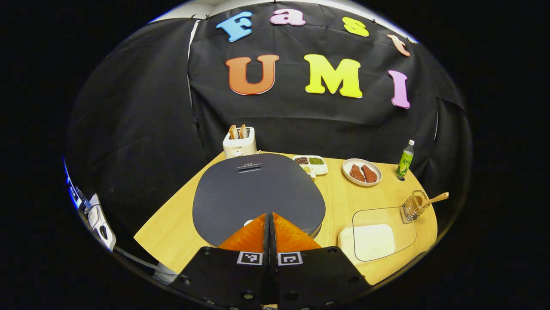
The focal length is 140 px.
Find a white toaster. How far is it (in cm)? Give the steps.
Pixel: (237, 147)
Edges: (222, 145), (255, 139)
Span in pixels = sqrt((255 - 222)**2 + (145 - 139)**2) = 34 px
Actual span ~ 13.9 cm
Depth = focal length * actual span / span in pixels = 140 * 13.9 / 34 = 57.2 cm
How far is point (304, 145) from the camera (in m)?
0.858
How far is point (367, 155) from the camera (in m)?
0.819
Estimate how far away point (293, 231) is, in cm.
9.9
